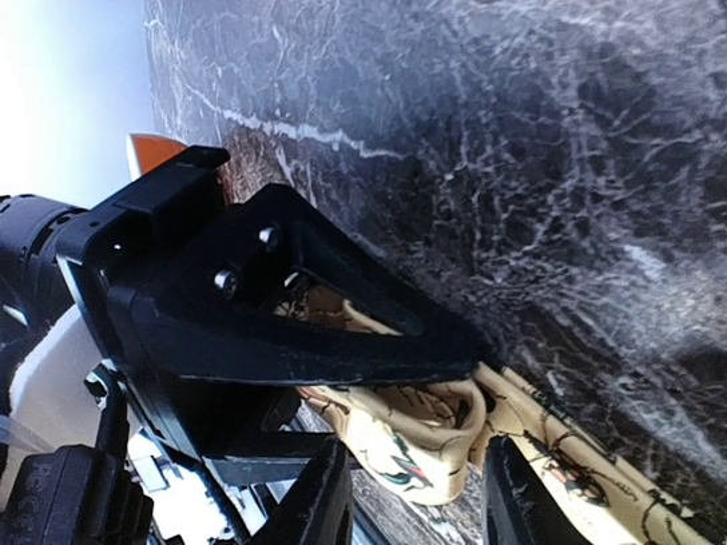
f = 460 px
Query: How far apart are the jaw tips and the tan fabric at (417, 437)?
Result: 1.4 centimetres
